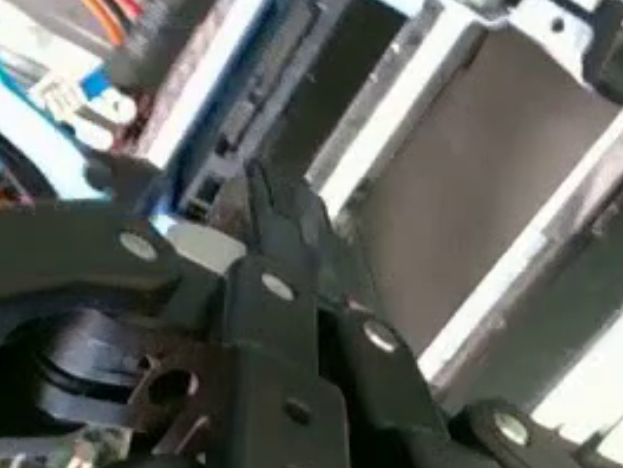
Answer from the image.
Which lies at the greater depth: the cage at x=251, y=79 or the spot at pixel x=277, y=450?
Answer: the cage at x=251, y=79
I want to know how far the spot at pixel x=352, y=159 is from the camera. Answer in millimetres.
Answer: roughly 215 millimetres
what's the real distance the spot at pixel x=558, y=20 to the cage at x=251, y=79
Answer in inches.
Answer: roughly 2.5 inches
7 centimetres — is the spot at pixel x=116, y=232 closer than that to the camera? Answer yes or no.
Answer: no
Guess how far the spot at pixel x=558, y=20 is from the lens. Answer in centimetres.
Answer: roughly 20.0 centimetres
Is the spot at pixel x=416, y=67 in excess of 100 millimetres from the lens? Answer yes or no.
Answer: yes
